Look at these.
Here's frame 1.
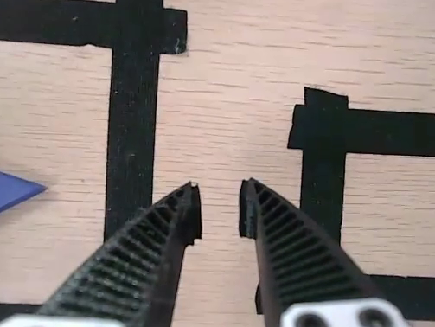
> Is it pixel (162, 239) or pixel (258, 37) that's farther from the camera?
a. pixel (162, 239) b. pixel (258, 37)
b.
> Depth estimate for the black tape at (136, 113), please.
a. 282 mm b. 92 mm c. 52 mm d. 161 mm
d.
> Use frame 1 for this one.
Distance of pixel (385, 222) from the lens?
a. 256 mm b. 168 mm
b.
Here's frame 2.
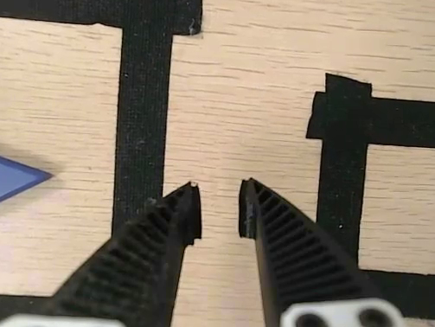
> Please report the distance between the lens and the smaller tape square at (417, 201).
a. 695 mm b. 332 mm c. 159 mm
c.
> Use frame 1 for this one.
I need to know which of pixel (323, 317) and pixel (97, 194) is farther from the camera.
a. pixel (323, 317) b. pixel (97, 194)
b.
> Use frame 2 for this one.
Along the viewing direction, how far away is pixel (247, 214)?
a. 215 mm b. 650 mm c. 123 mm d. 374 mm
c.
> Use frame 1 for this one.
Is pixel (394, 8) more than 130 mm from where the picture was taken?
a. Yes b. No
a.
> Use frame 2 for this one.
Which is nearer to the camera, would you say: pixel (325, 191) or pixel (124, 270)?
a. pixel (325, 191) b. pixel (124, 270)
b.
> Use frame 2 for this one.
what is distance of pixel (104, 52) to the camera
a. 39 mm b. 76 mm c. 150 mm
c.
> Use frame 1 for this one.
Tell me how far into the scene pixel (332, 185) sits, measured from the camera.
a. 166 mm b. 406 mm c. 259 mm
a.
